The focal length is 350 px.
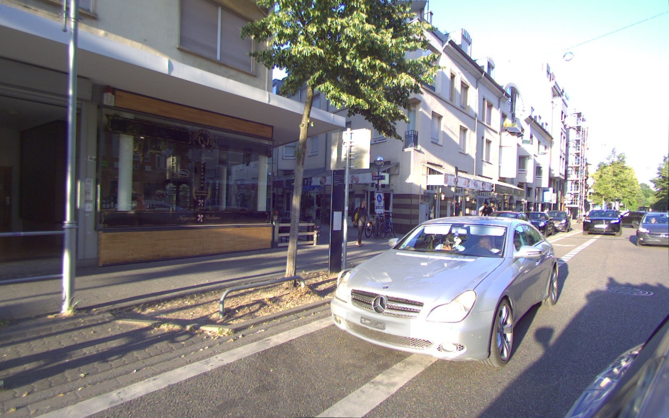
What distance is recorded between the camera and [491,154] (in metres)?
26.7

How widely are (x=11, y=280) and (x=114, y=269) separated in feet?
4.95

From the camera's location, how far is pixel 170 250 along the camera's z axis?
8.28 m

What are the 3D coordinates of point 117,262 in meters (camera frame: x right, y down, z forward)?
(-4.55, 1.19, 7.39)

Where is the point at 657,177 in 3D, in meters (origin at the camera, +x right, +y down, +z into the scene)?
(56.78, -4.67, 60.01)

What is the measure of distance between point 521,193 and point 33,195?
103ft

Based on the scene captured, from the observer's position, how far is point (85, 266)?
7.06 meters

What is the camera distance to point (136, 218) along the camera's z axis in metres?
7.70

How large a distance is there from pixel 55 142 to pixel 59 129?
35 cm

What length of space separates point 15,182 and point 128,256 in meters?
6.02

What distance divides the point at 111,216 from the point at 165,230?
118 centimetres

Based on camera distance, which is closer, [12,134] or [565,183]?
[12,134]

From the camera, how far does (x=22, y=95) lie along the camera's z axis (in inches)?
246

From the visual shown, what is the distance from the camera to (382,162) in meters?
19.1

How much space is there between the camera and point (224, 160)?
39.0ft

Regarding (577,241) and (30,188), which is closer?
(30,188)

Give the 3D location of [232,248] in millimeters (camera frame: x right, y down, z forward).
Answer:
(-2688, 1144, 9526)

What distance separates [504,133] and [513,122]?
5.44 metres

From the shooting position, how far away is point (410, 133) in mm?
18313

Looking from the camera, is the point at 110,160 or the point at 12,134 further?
the point at 110,160

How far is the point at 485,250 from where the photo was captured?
440cm

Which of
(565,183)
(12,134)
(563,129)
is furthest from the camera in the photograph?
(565,183)

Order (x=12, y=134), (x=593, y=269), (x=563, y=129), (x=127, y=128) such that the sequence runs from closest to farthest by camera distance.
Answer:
(x=127, y=128) < (x=593, y=269) < (x=12, y=134) < (x=563, y=129)
